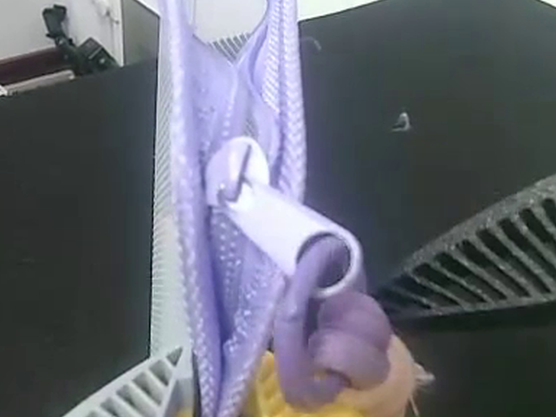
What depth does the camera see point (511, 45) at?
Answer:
That's 23.9 in.
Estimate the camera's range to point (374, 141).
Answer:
18.9 in or so.
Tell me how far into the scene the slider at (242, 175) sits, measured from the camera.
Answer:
4.5 in, roughly.
